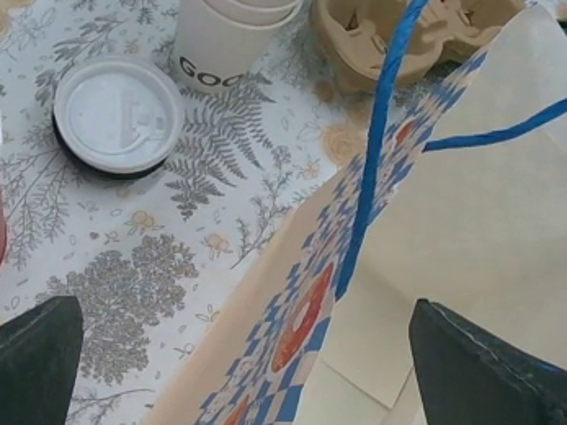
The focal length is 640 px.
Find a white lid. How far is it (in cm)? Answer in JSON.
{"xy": [118, 103], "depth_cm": 47.8}
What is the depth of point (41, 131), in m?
0.486
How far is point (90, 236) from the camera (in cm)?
47.1
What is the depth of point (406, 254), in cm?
47.6
